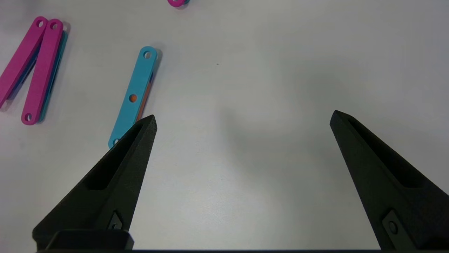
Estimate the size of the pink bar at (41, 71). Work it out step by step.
Physical span ≈ 12.8 cm
Opposite edges: (28, 124), (56, 19)
Span in the image = √((56 - 28)² + (124 - 19)²) = 109 px
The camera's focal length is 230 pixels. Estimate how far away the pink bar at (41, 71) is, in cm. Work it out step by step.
Depth = focal length × physical span / span in the image = 230 × 12.8 / 109 = 27.0 cm
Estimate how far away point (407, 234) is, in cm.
6.7
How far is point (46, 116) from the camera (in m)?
0.268
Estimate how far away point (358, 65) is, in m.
0.228
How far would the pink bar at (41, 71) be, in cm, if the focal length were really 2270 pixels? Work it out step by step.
Depth = focal length × physical span / span in the image = 2270 × 12.8 / 109 = 266.6 cm
